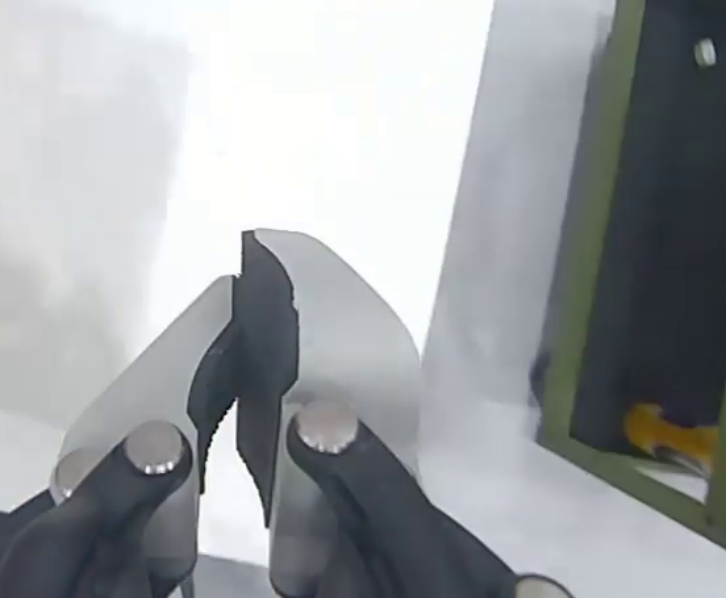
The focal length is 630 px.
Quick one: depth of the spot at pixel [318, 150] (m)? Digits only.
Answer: 0.354
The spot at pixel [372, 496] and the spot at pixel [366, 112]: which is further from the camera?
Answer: spot at pixel [366, 112]
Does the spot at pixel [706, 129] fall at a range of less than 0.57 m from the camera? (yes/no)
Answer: no
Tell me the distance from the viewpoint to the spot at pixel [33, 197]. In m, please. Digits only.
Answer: 0.326
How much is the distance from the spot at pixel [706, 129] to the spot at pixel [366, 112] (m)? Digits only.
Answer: 0.767
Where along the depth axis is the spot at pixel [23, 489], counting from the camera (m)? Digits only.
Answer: 0.331
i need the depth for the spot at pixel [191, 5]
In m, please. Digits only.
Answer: 0.337
